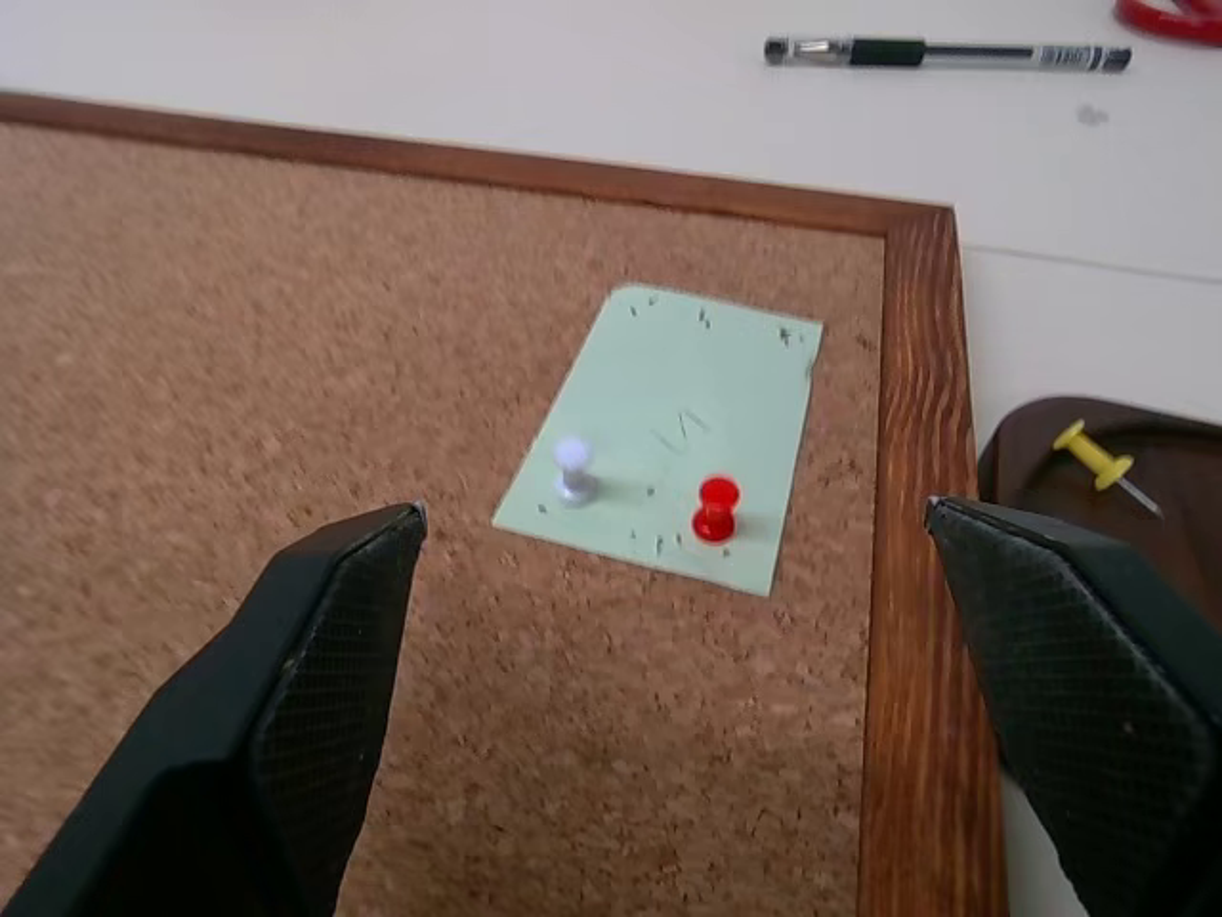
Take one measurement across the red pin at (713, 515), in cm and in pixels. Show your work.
Real size ~ 1.2 cm
Edges: (710, 540), (720, 476)
Size in pixels = sqrt((720 - 710)**2 + (540 - 476)**2) = 65 px
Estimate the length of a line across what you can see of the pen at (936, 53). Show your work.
Real size ~ 14.8 cm
Edges: (764, 49), (1129, 58)
Size in pixels = sqrt((1129 - 764)**2 + (58 - 49)**2) = 365 px
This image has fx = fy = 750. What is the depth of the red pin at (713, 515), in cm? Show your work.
Distance = focal length * real size / size in pixels = 750 * 1.2 / 65 = 13.8 cm
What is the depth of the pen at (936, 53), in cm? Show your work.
Distance = focal length * real size / size in pixels = 750 * 14.8 / 365 = 30.4 cm
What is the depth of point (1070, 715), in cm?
7.1
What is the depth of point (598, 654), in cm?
11.9
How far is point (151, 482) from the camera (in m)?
0.143
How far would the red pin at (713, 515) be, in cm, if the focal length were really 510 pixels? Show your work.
Distance = focal length * real size / size in pixels = 510 * 1.2 / 65 = 9.4 cm
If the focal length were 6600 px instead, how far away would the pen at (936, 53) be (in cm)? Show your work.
Distance = focal length * real size / size in pixels = 6600 * 14.8 / 365 = 267.6 cm
